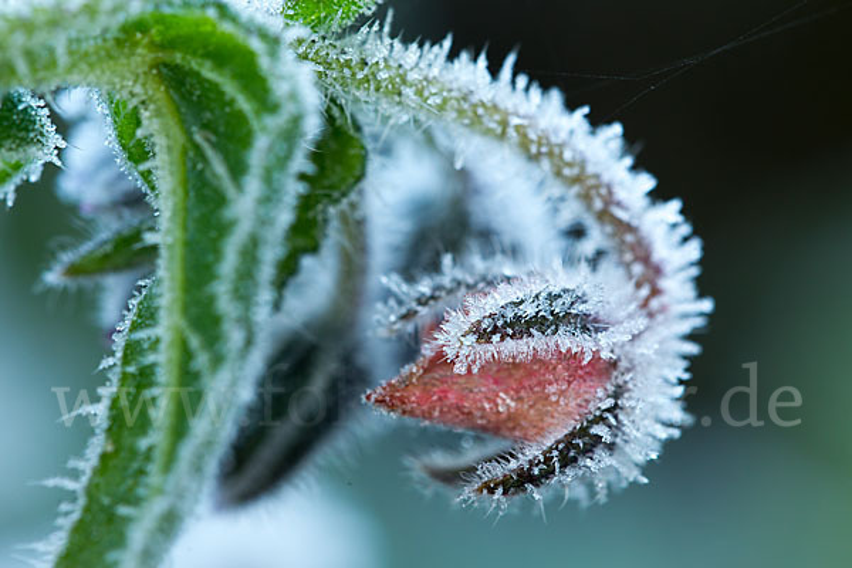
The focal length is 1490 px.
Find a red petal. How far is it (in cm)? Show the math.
Location: (500, 395)
Endpoints: (367, 398), (605, 386)
Size in the image = √((605 − 367)² + (398 − 386)²) = 238 px
Physical size ≈ 1.0 cm
Depth = focal length × physical size ÷ size in the image = 1490 × 1.0 ÷ 238 = 6.3 cm
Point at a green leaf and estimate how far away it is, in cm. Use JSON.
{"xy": [324, 186], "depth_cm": 6.5}
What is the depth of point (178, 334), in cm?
5.1
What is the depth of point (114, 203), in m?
0.072
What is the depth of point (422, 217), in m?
0.077
